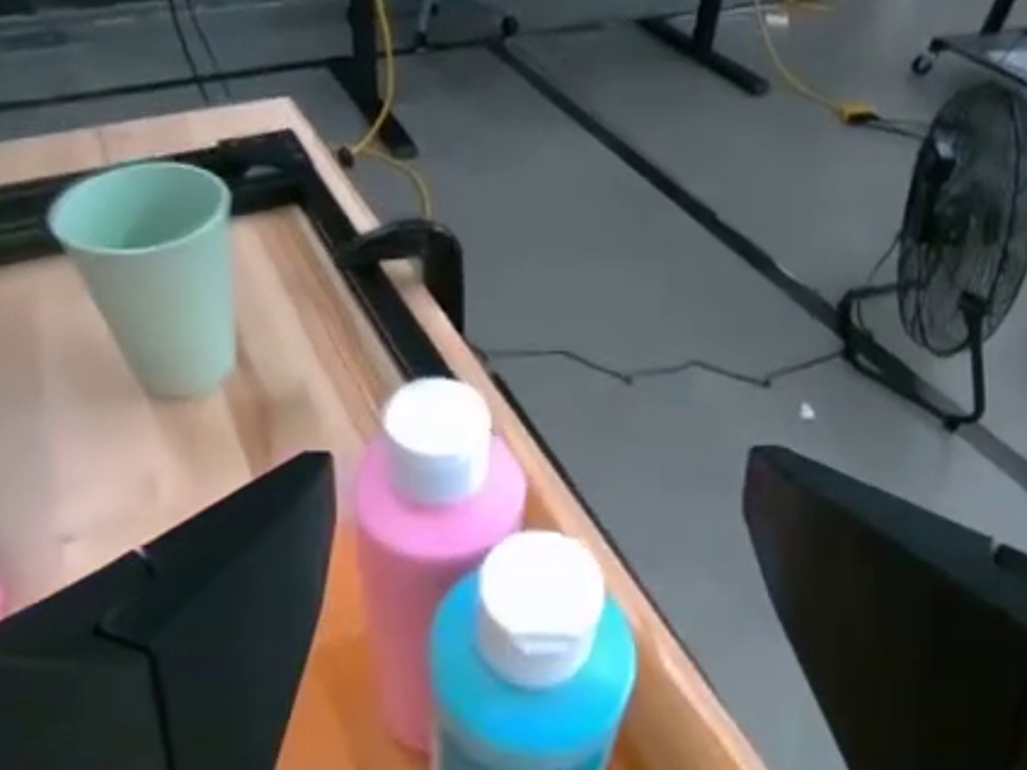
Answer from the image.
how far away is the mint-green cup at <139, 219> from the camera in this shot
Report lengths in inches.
Approx. 16.2 in.
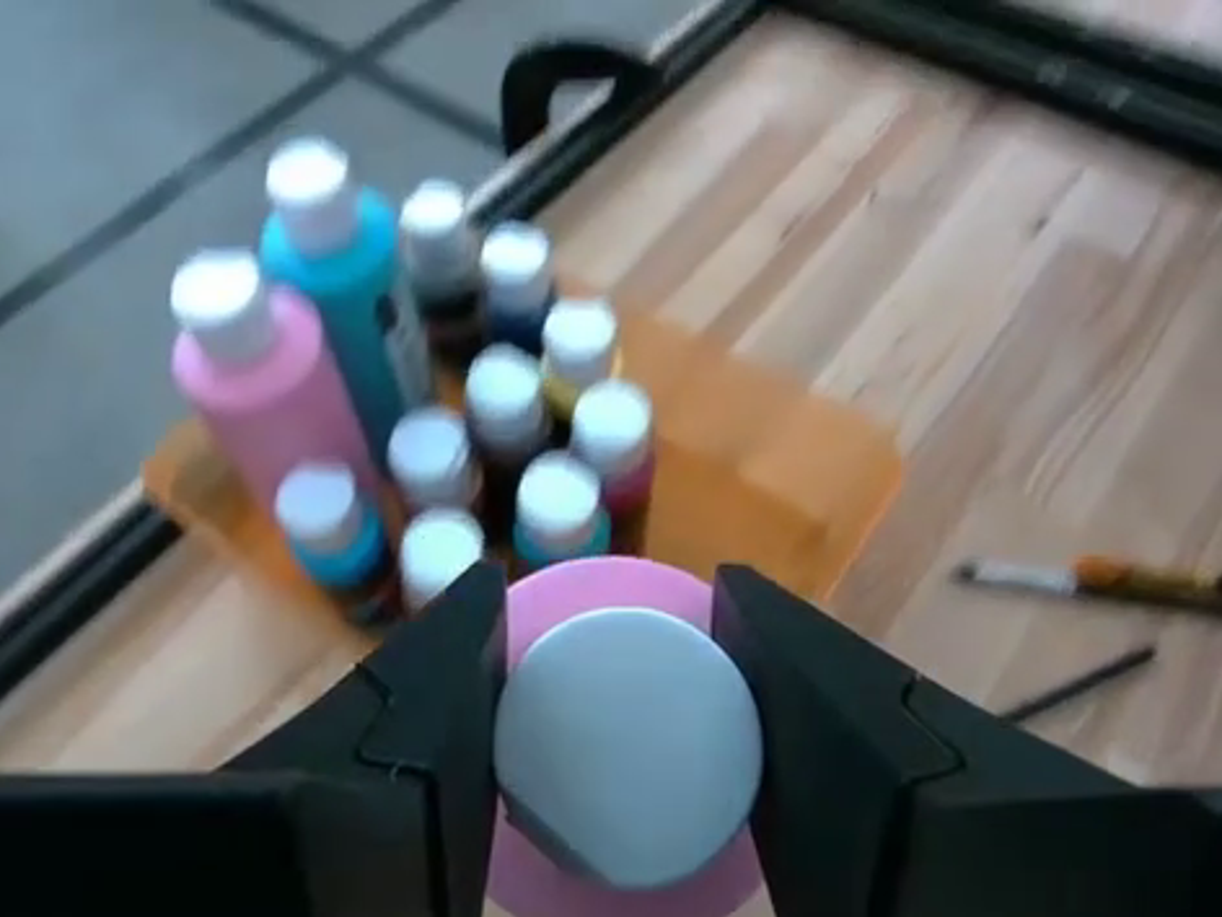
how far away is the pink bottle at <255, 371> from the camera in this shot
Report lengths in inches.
Approx. 10.4 in.
